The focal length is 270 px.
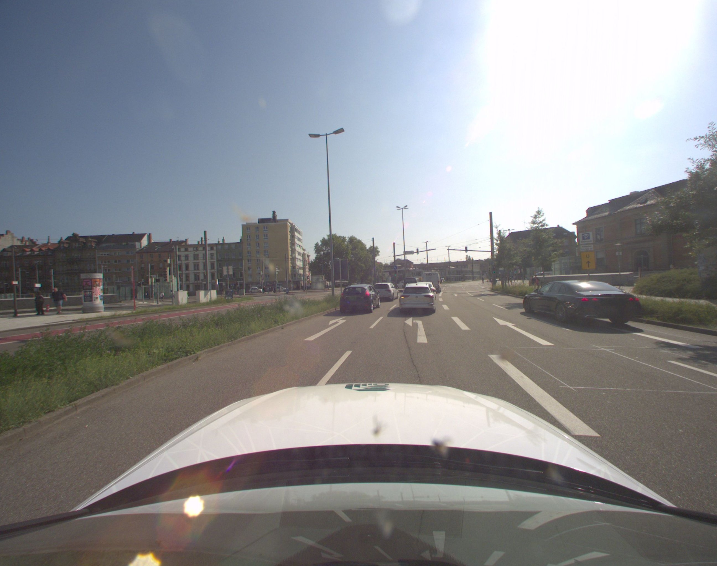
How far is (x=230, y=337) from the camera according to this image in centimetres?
689

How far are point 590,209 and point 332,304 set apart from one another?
58.5 meters

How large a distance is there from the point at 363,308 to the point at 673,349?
32.3 feet

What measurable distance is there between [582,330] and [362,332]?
647 centimetres

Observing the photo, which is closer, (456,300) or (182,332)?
(182,332)

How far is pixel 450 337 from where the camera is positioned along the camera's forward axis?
726cm

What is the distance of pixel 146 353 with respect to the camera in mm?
5265

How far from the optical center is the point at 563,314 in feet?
30.7

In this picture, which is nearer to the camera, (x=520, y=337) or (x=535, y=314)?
(x=520, y=337)

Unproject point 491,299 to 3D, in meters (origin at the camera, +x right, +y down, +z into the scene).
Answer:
(9.68, 1.37, 20.22)

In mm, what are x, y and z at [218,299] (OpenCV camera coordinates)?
(-12540, 1575, 23118)

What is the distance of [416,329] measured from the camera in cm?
843

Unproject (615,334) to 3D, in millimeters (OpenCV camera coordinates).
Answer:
(6720, 1412, 7167)

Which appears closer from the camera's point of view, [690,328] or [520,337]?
[520,337]

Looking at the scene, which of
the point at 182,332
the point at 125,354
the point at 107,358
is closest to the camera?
the point at 107,358

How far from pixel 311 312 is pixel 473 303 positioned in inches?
422

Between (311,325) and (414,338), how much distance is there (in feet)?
13.5

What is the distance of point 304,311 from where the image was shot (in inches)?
452

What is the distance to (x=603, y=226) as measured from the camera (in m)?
46.4

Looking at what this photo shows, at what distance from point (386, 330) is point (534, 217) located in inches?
655

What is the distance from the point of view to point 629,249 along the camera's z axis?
41890 millimetres

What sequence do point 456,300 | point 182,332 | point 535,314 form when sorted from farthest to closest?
point 456,300 > point 535,314 > point 182,332

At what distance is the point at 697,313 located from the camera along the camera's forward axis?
8.11 m
